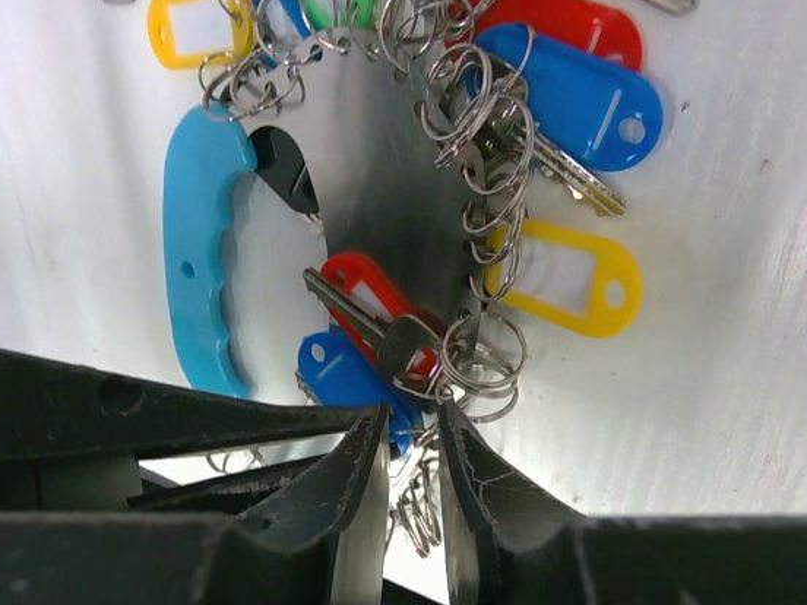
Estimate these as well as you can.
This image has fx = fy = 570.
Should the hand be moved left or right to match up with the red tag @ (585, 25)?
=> right
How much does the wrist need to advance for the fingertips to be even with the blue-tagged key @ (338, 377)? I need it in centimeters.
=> about 2.6cm
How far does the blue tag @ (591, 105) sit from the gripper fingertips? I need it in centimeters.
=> about 8.4cm
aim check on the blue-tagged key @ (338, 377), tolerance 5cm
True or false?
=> true
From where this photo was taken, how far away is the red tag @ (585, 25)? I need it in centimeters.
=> about 12.3cm
